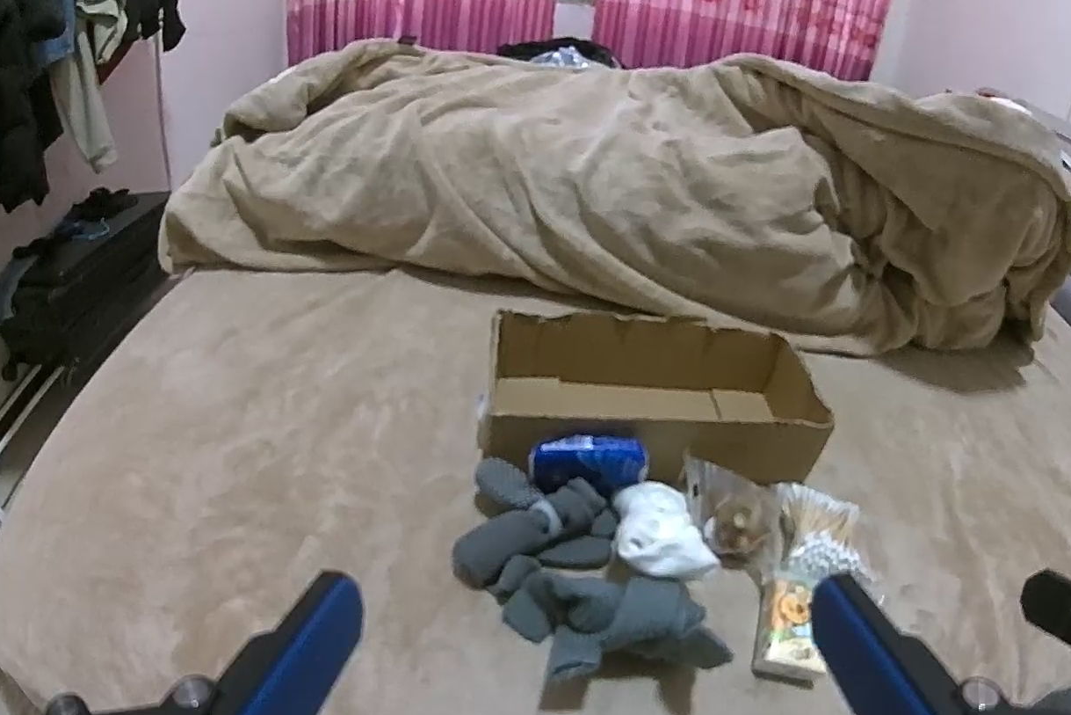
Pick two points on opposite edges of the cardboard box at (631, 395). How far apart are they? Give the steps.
Physical size: about 27.9 cm
Edges: (491, 379), (832, 418)
Size in the image = sqrt((832 - 491)^2 + (418 - 379)^2) = 343 px
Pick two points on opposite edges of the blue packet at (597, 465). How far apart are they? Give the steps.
Physical size: about 7.5 cm
Edges: (529, 461), (646, 469)
Size in the image = sqrt((646 - 529)^2 + (469 - 461)^2) = 117 px
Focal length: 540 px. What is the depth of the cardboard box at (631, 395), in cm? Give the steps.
Distance from the camera = focal length * physical size / size in the image = 540 * 27.9 / 343 = 43.9 cm
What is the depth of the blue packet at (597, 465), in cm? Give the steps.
Distance from the camera = focal length * physical size / size in the image = 540 * 7.5 / 117 = 34.6 cm
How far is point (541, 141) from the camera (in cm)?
52.7
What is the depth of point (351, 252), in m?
0.57
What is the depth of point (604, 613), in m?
0.27
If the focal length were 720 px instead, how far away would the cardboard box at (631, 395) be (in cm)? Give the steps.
Distance from the camera = focal length * physical size / size in the image = 720 * 27.9 / 343 = 58.6 cm
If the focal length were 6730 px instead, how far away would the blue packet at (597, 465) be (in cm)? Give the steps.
Distance from the camera = focal length * physical size / size in the image = 6730 * 7.5 / 117 = 431.4 cm
